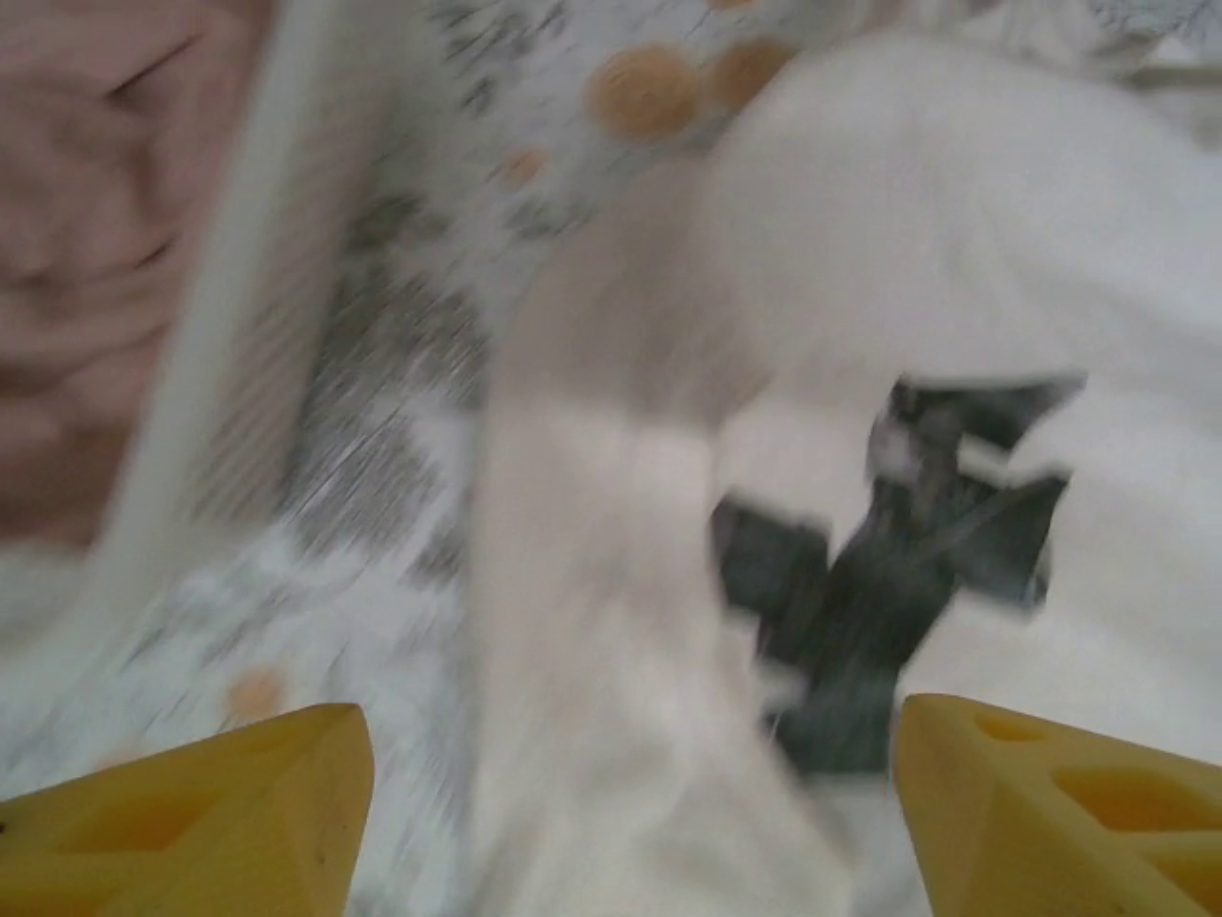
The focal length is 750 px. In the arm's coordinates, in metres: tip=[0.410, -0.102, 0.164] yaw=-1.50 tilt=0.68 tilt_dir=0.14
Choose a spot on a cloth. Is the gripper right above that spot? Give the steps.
Cloth: pixel (631, 631)
Where the gripper would land: (653, 669)
Offset right in the picture: about -0.006 m
Offset up in the picture: about 0.011 m
Picture right, in the arm's axes = (cos(yaw), sin(yaw)) = (cos(-1.50), sin(-1.50)) = (0.071, -0.997)
Picture up, in the arm's axes = (-sin(yaw), cos(yaw)) = (0.997, 0.071)
Move = offset right * picture right + offset up * picture up = -0.006 * (0.071, -0.997) + 0.011 * (0.997, 0.071) = (0.011, 0.007) m
Goal = tip + move = (0.410, -0.102) + (0.011, 0.007) = (0.421, -0.095) m
Length of the move = sqrt(0.011^2 + 0.007^2) = 0.013 m
Lined up (within 0.02 m)? 0.013 < 0.02, so yes
